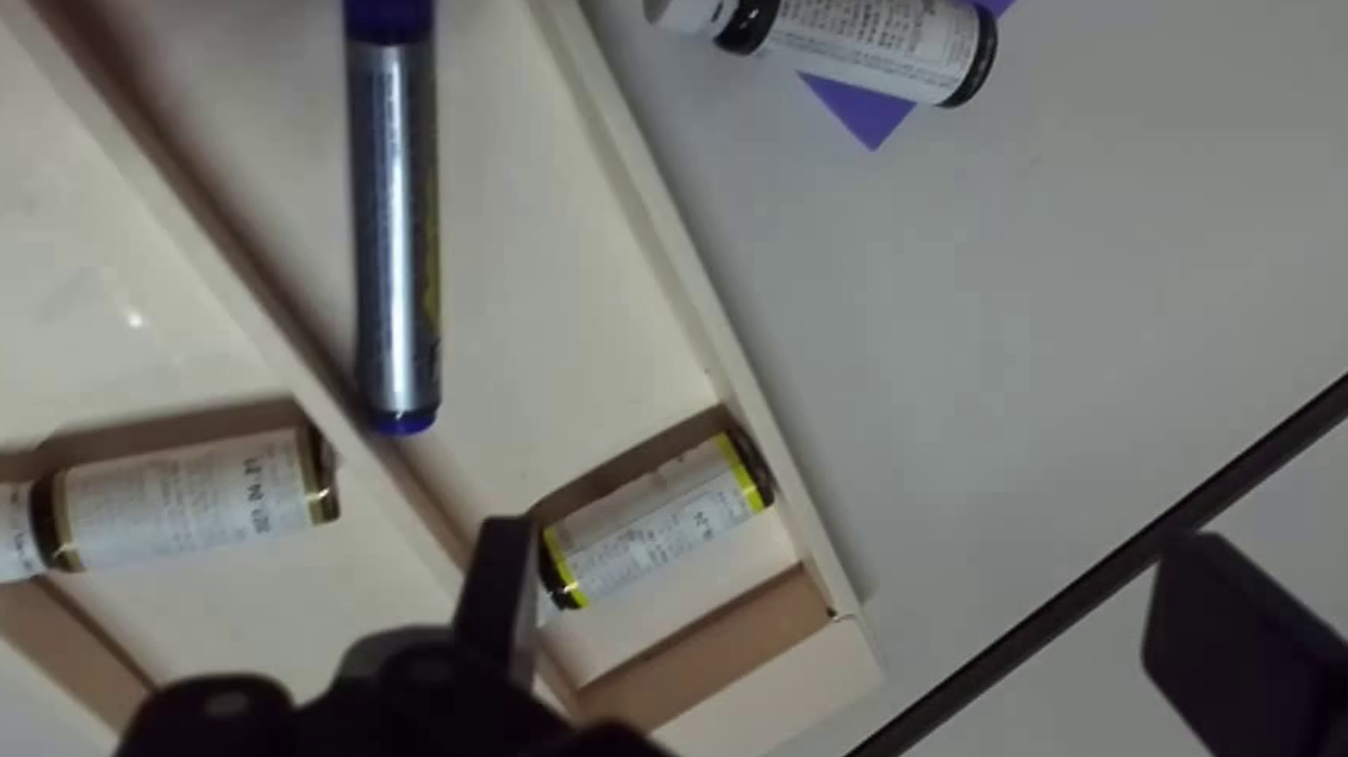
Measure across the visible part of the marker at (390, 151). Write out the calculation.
Actual size ~ 1.8 cm
Opposite edges: (349, 152), (436, 151)
Size in the image = sqrt((436 - 349)**2 + (152 - 151)**2) = 87 px
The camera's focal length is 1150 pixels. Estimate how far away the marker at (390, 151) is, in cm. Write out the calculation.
Depth = focal length * actual size / size in the image = 1150 * 1.8 / 87 = 23.8 cm
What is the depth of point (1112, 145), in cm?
30.9
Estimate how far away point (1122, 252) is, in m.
0.328
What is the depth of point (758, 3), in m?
0.235
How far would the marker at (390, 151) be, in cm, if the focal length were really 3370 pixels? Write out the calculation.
Depth = focal length * actual size / size in the image = 3370 * 1.8 / 87 = 69.7 cm
